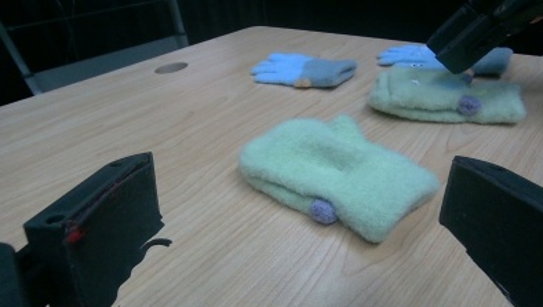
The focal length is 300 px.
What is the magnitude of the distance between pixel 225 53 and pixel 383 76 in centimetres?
29.1

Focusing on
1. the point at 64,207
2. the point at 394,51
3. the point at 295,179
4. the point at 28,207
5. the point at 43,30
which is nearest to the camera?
the point at 64,207

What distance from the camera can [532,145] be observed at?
20.9cm

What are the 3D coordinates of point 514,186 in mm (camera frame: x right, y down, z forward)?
(56, 8, 68)

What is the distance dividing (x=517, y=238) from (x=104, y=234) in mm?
94

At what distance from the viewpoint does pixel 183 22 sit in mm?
1622

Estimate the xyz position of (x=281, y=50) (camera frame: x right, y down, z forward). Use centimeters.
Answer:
(1.6, -16.0, 46.5)

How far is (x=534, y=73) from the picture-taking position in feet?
0.997

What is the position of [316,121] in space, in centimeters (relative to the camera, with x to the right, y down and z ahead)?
(3.2, -2.3, 21.6)

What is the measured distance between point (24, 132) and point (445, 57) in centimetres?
41.5

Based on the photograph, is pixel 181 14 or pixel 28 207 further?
pixel 181 14

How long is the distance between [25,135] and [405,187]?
36.4 centimetres

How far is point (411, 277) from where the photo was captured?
0.139 metres

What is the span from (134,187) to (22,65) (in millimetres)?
1573

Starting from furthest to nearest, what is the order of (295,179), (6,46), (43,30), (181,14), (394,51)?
(181,14) > (43,30) > (6,46) > (394,51) > (295,179)

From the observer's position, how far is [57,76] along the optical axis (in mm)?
1332

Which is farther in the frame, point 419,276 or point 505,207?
point 419,276

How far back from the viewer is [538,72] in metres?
0.305

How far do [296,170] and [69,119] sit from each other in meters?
0.291

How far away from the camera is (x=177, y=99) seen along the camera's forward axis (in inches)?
13.59

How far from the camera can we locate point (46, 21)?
128.8 cm

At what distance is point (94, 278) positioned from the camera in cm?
6.7

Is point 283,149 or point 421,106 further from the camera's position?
point 421,106
